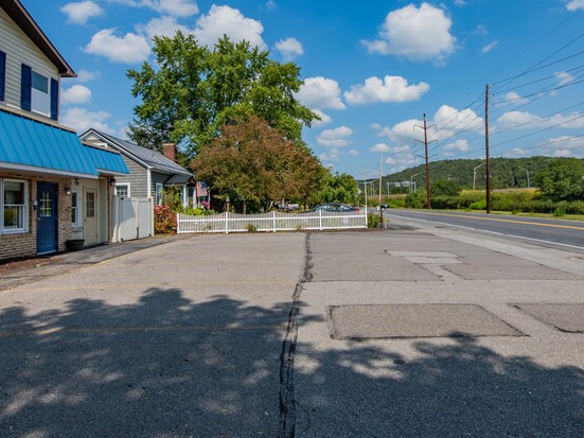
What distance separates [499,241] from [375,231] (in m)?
6.62

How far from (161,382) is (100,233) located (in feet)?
52.5

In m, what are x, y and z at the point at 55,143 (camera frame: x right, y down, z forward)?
(-6.90, -2.27, 13.60)

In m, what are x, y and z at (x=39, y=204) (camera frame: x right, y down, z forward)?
(-7.63, -0.50, 14.25)

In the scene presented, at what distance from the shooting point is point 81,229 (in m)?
17.0

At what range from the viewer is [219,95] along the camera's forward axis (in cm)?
4364

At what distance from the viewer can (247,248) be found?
49.6ft

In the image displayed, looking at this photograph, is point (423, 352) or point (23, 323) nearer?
point (423, 352)

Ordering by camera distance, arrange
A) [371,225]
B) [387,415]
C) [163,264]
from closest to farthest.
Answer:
[387,415] → [163,264] → [371,225]

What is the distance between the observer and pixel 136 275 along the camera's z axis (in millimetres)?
9930

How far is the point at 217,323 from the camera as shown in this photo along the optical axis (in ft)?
19.2

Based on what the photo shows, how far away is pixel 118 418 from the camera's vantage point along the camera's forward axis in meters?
3.44

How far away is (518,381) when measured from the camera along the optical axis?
12.4 feet

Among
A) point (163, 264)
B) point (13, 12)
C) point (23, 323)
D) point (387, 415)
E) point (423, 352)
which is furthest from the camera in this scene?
point (13, 12)

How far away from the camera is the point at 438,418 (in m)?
3.19

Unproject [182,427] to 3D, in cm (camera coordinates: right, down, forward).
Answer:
(-75, 146, 326)

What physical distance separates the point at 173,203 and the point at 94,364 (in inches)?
865

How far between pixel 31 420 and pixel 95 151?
14.4 m

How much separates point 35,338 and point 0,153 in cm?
710

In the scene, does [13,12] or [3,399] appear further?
[13,12]

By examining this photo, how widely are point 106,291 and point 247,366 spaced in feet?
15.8

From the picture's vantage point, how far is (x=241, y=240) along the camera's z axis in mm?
18611

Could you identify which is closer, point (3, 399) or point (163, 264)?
point (3, 399)
